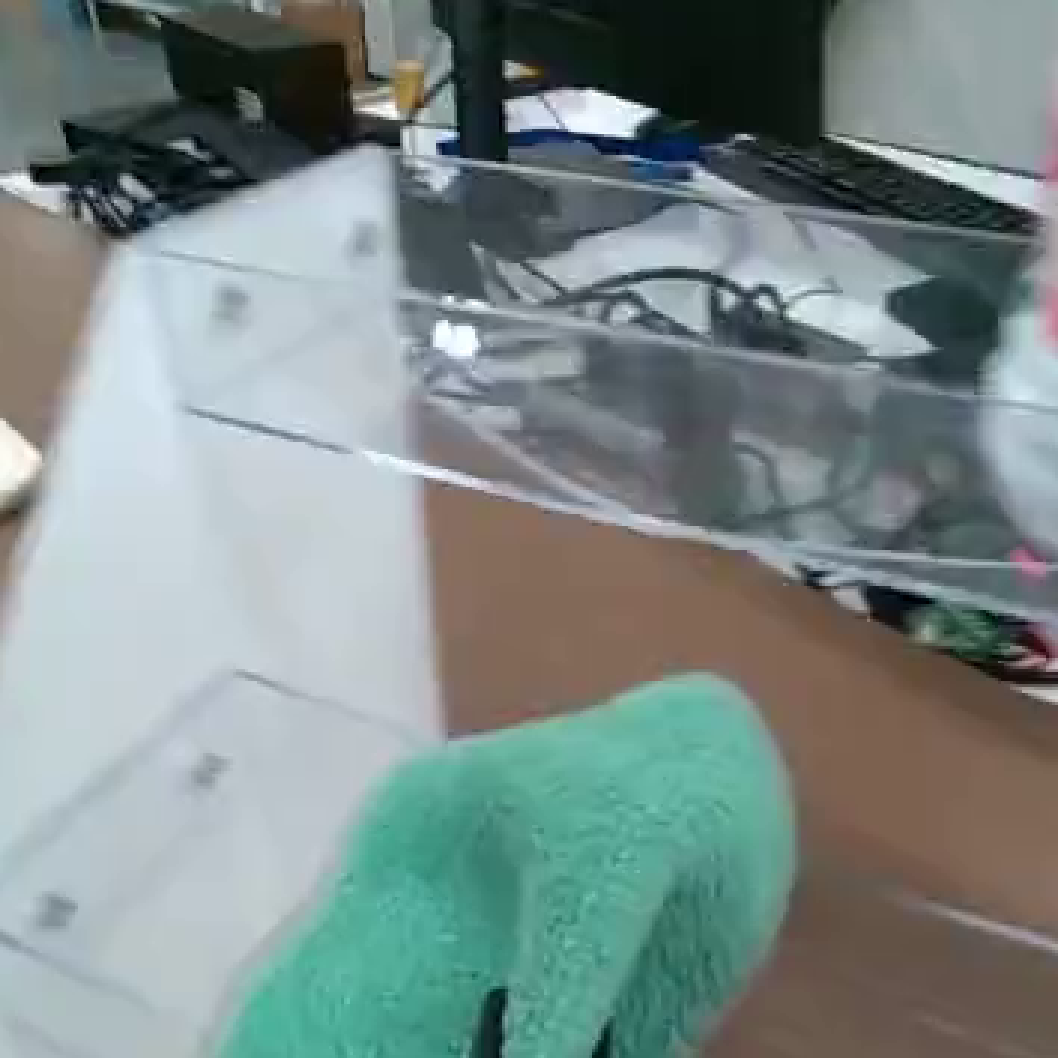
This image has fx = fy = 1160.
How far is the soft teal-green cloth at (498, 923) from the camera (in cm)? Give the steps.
Physical span: about 5.4 cm
Edge pixels: (355, 828), (688, 1050)
Span in the image = sqrt((688 - 355)^2 + (1050 - 828)^2) = 400 px
Distance from the camera = focal length * physical span / span in the image = 1160 * 5.4 / 400 = 15.7 cm
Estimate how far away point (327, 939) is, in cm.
15.7
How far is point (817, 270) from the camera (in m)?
0.226
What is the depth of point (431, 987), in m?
0.152
